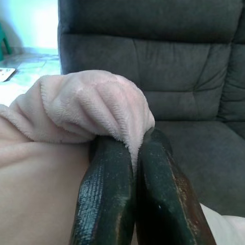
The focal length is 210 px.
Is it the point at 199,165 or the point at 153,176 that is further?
the point at 199,165

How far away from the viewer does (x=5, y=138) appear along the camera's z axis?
106 millimetres

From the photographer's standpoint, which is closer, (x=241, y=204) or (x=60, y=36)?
(x=241, y=204)

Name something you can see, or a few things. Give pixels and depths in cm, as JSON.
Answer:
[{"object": "fabric", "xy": [101, 109], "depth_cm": 7.5}]

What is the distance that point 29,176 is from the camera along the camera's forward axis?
0.319 feet

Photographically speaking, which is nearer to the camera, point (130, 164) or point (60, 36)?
point (130, 164)

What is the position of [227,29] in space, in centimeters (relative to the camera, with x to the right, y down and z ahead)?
(41.2, -36.7, 82.5)

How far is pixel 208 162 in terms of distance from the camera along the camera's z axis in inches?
25.37

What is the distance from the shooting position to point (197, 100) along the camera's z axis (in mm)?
864

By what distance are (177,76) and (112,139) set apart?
80.2cm

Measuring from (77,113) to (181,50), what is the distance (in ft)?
2.707

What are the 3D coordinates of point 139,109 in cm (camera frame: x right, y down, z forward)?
(0.7, -0.5, 8.2)

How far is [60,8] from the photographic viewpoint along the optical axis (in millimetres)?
761

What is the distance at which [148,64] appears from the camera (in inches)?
31.18

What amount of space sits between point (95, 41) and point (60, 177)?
753 millimetres

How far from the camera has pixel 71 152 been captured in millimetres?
101

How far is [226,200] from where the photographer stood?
1.810 feet
